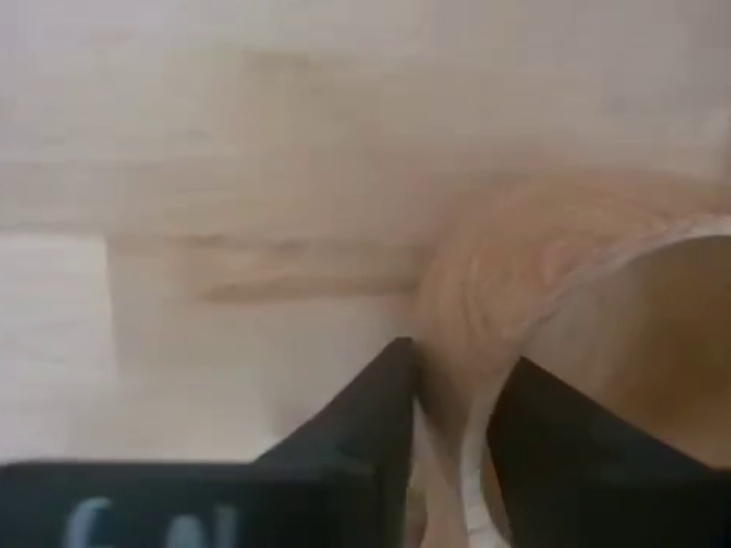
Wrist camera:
(1) What's the depth of the tan wooden cup seen at 635,366 in this frame?
Solution: The tan wooden cup seen at 635,366 appears at a camera distance of 14.7 cm.
(2) How far off is point 541,163 from the tan wooden cup seen at 635,366?
Solution: Measured point to point, the tan wooden cup seen at 635,366 and point 541,163 are 6.9 cm apart.
(3) Where along the depth axis is point 236,29, counting from the camera?
Solution: The distance from the camera to point 236,29 is 12.2 cm.
